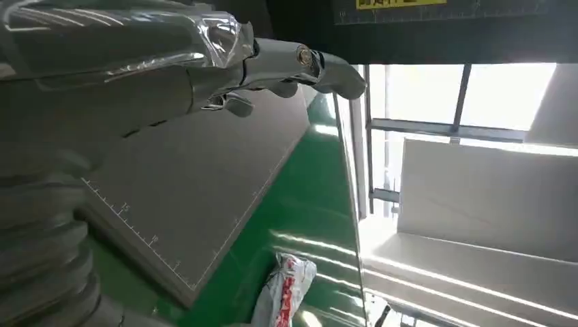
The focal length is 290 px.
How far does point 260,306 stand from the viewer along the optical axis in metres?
0.458

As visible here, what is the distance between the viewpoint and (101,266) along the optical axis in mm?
226
